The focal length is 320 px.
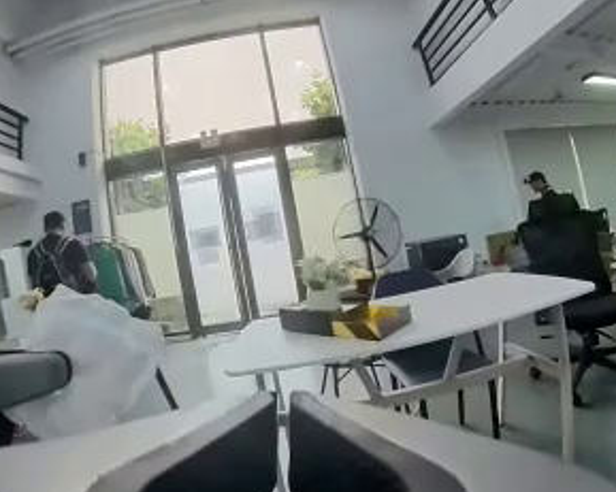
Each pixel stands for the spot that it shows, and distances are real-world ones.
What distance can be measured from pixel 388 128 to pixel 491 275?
10.951 ft

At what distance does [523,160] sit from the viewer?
440.9cm

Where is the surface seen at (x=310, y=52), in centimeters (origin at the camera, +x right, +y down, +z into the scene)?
(5.9, -293.3, 442.5)

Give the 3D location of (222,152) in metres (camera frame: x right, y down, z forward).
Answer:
(-1.156, -1.282, 4.188)

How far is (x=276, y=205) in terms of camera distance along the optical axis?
4.284 m

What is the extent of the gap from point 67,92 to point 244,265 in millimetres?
3736

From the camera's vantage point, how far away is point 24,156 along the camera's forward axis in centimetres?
365.3

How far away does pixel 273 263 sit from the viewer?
427.0cm

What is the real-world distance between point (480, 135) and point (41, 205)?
6.409m

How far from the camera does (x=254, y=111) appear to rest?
429.9 centimetres

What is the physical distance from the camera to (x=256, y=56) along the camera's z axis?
171.04 inches

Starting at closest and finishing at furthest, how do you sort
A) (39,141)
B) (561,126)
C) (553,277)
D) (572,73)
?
(553,277) < (572,73) < (39,141) < (561,126)

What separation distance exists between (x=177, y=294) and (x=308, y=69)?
375.5cm

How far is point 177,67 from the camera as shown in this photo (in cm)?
422.6

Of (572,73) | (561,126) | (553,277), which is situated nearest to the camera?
(553,277)

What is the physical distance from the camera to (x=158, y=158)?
13.475 feet

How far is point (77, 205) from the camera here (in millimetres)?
3755

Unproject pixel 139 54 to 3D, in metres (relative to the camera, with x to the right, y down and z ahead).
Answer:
(-2.578, -2.976, 4.148)

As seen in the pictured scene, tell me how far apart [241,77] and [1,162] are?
3.496m

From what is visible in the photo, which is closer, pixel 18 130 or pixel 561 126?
pixel 18 130

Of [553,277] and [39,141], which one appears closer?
[553,277]

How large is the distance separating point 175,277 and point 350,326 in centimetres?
376.8

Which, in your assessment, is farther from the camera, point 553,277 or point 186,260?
point 186,260
